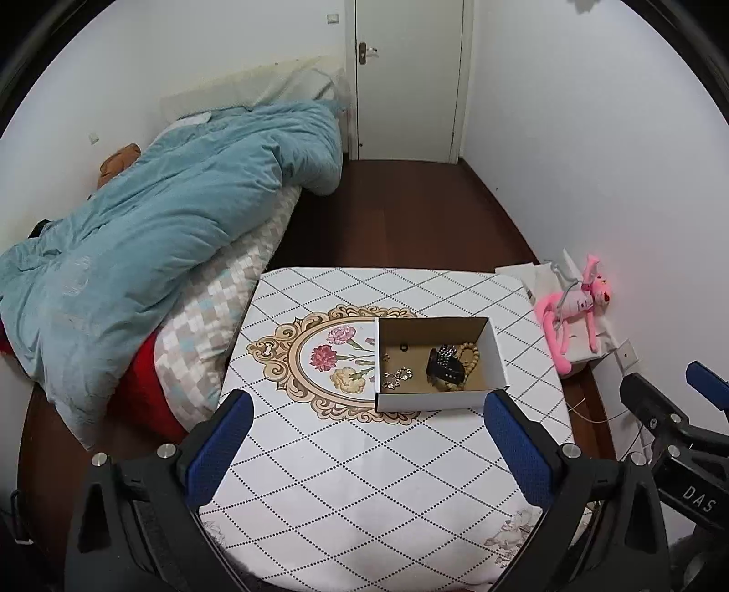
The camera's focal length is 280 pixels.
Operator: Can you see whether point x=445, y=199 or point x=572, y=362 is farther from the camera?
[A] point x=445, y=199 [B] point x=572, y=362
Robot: A
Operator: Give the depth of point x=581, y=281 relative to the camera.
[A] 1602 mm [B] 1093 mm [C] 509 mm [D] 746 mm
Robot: D
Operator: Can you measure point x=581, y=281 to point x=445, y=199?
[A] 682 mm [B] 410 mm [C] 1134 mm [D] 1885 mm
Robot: C
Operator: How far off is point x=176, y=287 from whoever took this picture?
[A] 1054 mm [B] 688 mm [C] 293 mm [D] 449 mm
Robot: D
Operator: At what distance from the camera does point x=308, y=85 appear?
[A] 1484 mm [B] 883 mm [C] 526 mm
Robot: A
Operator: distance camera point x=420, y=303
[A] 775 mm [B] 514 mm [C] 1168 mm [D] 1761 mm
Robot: B
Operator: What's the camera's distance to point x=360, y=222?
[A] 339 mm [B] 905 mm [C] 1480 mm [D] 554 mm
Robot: C
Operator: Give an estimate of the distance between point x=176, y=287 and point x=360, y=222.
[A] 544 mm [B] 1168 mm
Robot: B
